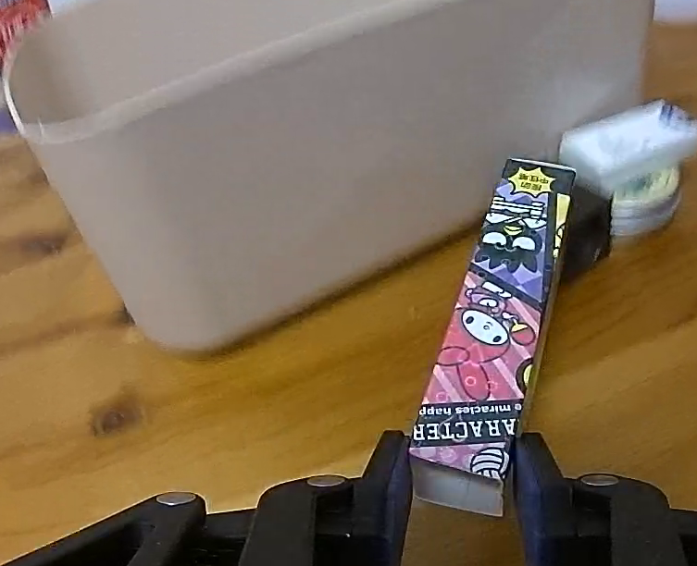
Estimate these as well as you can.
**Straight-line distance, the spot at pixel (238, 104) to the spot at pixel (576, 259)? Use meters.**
0.147

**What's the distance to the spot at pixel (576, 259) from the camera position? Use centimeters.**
26.9

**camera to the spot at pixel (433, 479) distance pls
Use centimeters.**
14.1

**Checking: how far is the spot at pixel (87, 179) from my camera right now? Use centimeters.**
21.5

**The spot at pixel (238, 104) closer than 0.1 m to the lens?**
Nope

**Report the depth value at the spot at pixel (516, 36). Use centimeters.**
24.6

